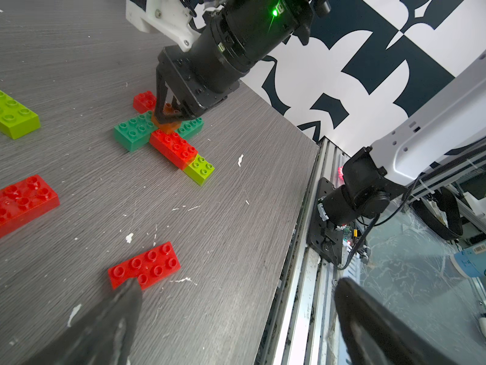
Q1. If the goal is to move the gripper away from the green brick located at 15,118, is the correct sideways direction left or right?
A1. Right

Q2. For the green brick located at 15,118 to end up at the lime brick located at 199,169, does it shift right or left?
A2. Right

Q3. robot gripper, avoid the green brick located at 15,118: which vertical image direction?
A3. Down

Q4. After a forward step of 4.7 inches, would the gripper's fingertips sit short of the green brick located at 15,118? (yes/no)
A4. Yes

